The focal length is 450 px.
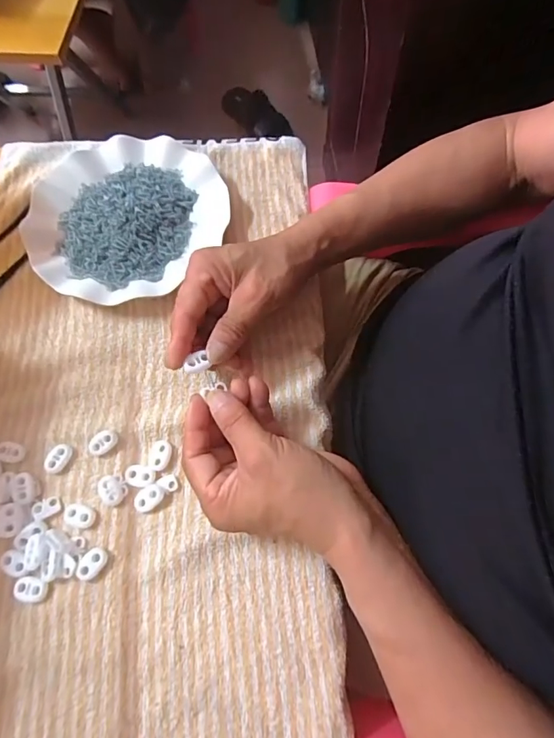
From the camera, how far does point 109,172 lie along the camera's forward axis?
1.445 ft

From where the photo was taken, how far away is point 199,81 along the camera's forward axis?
1.242 meters

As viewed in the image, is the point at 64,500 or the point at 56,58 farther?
the point at 56,58

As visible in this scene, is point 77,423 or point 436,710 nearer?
point 436,710

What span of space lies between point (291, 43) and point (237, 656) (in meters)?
1.382

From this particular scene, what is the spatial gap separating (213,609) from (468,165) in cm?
39.7

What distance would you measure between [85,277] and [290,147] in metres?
0.245

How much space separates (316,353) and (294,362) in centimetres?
2.0

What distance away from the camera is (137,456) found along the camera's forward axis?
36.5 centimetres

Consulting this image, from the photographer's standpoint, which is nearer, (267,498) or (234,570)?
(267,498)

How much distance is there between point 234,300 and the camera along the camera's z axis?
1.086 feet

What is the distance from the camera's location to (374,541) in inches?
10.99

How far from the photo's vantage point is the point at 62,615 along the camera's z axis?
33.3 centimetres

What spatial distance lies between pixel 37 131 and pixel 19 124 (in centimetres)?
4.2

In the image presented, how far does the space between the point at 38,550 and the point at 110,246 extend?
0.242m

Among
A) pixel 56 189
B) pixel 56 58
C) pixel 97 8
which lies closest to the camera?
pixel 56 189

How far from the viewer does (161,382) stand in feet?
1.260

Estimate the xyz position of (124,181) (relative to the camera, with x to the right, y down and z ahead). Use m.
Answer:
(-0.147, -0.185, 0.430)

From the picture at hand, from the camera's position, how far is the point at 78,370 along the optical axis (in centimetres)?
38.8

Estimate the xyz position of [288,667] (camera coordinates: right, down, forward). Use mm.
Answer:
(9, 190, 318)

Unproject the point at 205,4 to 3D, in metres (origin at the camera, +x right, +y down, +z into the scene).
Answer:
(-0.190, -0.989, 1.136)

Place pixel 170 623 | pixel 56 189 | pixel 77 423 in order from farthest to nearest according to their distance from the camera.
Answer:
1. pixel 56 189
2. pixel 77 423
3. pixel 170 623

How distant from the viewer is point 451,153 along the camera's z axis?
369 millimetres
